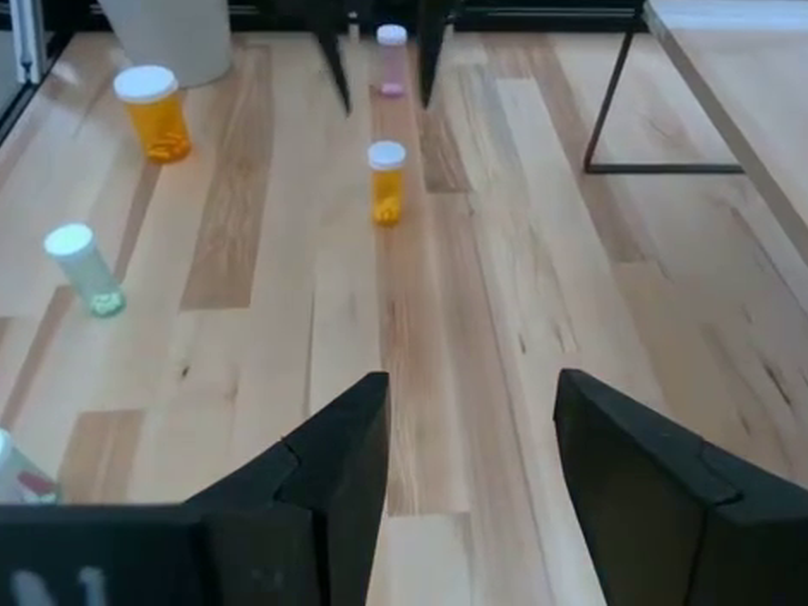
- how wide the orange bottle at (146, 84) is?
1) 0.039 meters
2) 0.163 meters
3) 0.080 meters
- 1) 0.039 meters
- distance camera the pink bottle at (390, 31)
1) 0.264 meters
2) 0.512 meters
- 2) 0.512 meters
